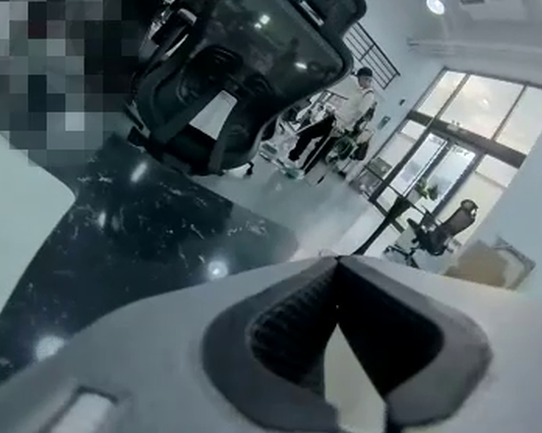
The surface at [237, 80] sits 0.7 metres from the camera.
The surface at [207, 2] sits 0.5 metres from the camera.
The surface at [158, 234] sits 0.2 metres from the camera.
